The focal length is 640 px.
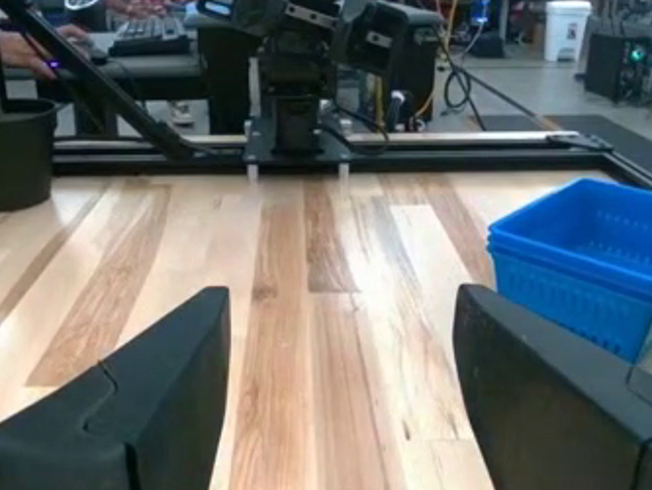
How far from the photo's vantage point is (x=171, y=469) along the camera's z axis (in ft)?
0.226

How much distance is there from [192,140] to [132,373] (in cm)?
84.2

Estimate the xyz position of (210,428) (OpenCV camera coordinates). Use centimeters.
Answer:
(-1.6, 2.5, 8.8)

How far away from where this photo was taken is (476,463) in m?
0.343

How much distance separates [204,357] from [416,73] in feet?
1.778

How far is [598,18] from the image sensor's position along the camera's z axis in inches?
155.28

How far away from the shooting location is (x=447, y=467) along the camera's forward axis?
34.1cm

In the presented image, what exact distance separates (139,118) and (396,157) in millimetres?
323

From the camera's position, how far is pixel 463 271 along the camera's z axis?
0.529 metres

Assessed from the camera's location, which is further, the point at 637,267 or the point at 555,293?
the point at 637,267

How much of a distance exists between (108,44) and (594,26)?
11.428 ft

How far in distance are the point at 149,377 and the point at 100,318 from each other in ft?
1.358

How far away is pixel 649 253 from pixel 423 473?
0.958 ft

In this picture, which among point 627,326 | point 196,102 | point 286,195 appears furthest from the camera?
point 196,102

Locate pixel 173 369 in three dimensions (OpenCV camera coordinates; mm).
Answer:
(-18, 14, 72)

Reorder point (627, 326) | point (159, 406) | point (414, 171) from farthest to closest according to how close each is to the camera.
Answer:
point (414, 171) > point (627, 326) > point (159, 406)

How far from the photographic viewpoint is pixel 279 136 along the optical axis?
0.755 meters

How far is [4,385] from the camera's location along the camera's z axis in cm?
38.7

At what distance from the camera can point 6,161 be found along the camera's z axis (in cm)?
63.6

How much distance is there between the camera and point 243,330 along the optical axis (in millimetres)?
447

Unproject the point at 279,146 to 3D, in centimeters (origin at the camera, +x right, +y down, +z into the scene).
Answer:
(-5.9, -12.1, 76.2)

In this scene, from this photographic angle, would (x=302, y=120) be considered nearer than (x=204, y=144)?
Yes
